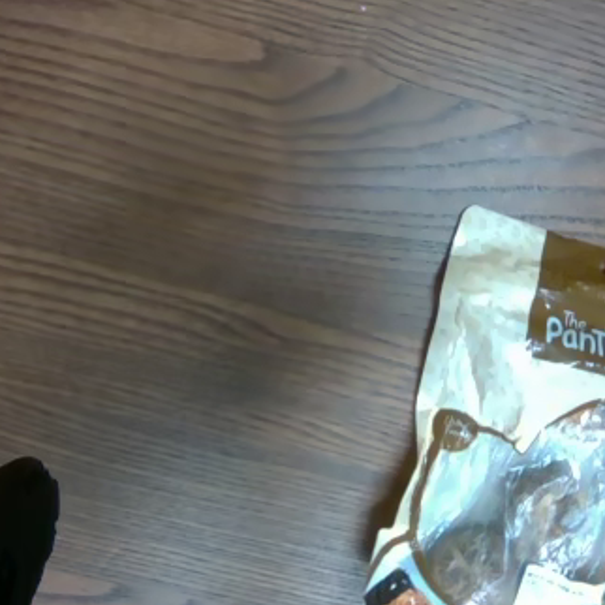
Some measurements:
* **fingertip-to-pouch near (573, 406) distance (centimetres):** 22.2
